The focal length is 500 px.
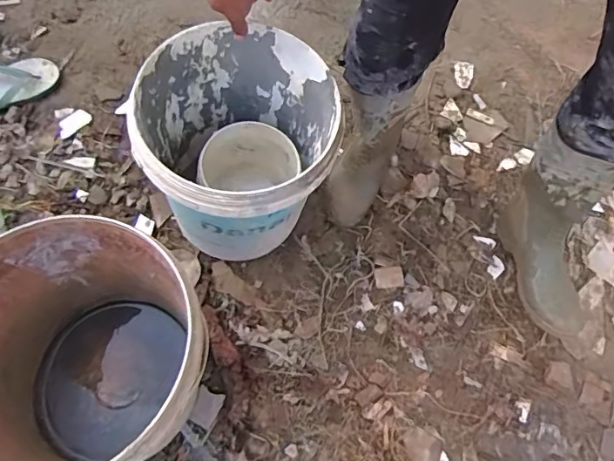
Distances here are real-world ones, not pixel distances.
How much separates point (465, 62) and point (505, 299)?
1.909 feet

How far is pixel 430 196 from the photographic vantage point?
3.552 ft

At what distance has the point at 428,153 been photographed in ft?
3.65

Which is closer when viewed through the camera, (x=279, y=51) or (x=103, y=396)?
(x=279, y=51)

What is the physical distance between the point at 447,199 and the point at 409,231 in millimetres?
113

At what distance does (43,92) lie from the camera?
41.86 inches

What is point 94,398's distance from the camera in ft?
2.93

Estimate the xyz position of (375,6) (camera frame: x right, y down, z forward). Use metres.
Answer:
(0.083, -0.272, 0.583)

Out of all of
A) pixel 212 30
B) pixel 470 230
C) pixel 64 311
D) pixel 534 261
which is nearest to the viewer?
pixel 212 30

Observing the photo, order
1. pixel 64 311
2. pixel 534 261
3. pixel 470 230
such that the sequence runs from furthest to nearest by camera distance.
pixel 470 230, pixel 534 261, pixel 64 311

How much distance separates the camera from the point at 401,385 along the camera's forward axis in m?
0.96

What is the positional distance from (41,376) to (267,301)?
1.312 feet

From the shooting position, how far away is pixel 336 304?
0.99m

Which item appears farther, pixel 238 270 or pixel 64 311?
pixel 238 270

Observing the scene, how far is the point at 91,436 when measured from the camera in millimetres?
855

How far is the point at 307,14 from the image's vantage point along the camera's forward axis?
1193 mm

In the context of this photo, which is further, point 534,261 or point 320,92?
point 534,261

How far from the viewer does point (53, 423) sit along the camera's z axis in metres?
0.86

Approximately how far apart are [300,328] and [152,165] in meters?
0.45

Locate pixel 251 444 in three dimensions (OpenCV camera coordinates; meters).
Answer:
(-0.097, 0.362, 0.909)

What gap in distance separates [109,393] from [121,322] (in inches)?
4.58

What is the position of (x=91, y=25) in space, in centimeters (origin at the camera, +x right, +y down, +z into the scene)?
(-51.8, -49.4, 115.3)

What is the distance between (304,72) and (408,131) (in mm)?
414
